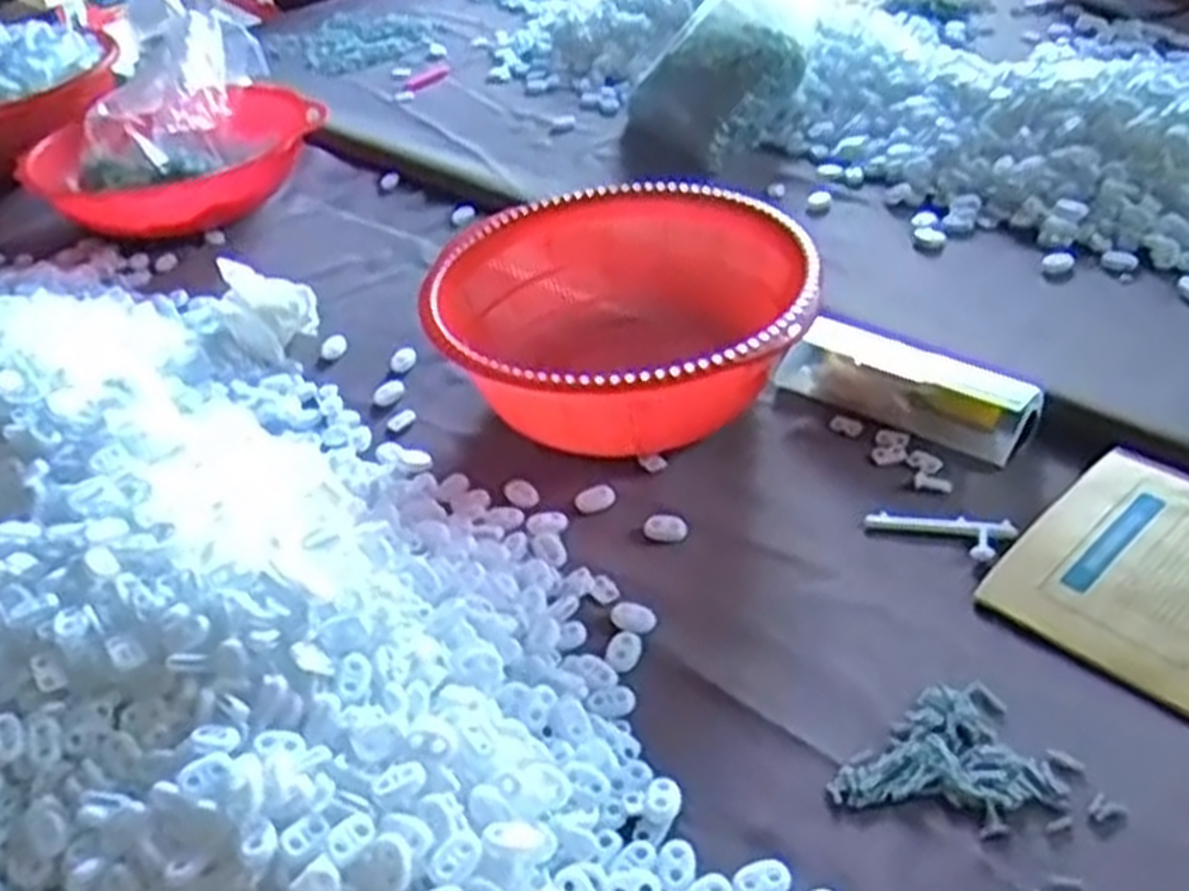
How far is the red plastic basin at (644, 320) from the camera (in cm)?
70.2
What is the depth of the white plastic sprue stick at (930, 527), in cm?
59.0
